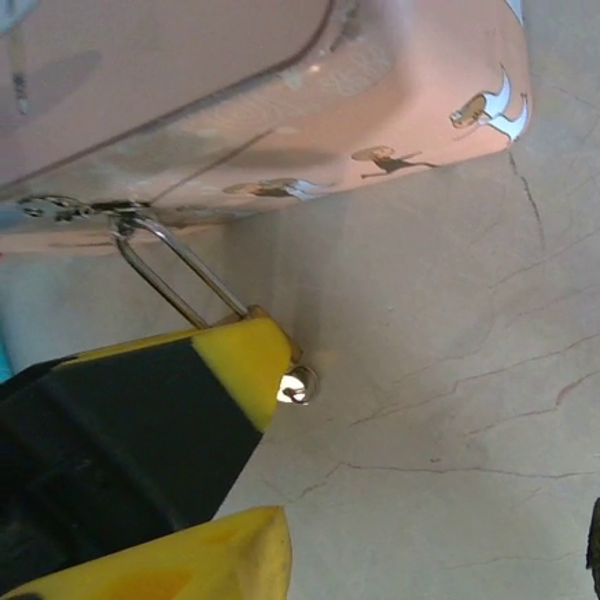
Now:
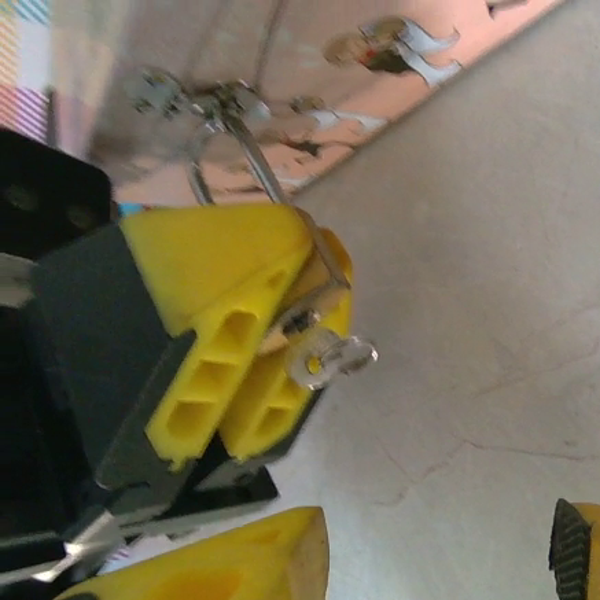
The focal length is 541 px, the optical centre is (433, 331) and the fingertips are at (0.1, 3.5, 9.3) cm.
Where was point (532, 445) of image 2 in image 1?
[403, 463]
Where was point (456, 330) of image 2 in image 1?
[333, 371]
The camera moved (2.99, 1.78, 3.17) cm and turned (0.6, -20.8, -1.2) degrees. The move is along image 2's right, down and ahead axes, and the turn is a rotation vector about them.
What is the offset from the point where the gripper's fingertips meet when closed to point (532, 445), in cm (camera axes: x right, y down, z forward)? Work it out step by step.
Match in image 1: (403, 463)
Lens distortion: small
Without the rotation = (403, 463) rotated by (-0.6, 20.8, 1.2) degrees = (602, 477)
Shift in x = 602 - 532 = 70 px
Pixels from centre = 602 - 433 = 169 px
Depth = (focal length * move right - pixels from centre * move ahead) / shift = (541 * 2.99 - 169 * 3.17) / 70 = (1617.59 - 535.73) / 70 = 1081.86 / 70 = 15.5 cm
Right of the camera = (x - centre x) * depth / focal length = (532 - 433) * 15.5 / 541 = 2.8 cm
Down from the camera = (y - centre y) * depth / focal length = (445 - 331) * 15.5 / 541 = 3.3 cm
Offset = (right, down, depth) - fingertips = (2.8, 3.3, 15.5) - (0.1, 3.5, 9.3) = (2.7, -0.2, 6.2) cm
Between the fingers? no
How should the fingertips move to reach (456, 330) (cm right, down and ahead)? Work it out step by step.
Match in image 1: (333, 371)
Lens distortion: small
Without the rotation = (333, 371) rotated by (-0.6, 20.8, 1.2) degrees = (531, 377)
Shift in x = 531 - 456 = 75 px
Pixels from centre = 531 - 433 = 98 px
Depth = (focal length * move right - pixels from centre * move ahead) / shift = (541 * 2.99 - 98 * 3.17) / 75 = (1617.59 - 310.66) / 75 = 1306.93 / 75 = 17.4 cm
Right of the camera = (x - centre x) * depth / focal length = (456 - 433) * 17.4 / 541 = 0.7 cm
Down from the camera = (y - centre y) * depth / focal length = (330 - 331) * 17.4 / 541 = 0.0 cm
Offset = (right, down, depth) - fingertips = (0.7, 0.0, 17.4) - (0.1, 3.5, 9.3) = (0.6, -3.5, 8.1) cm
Between the fingers? no
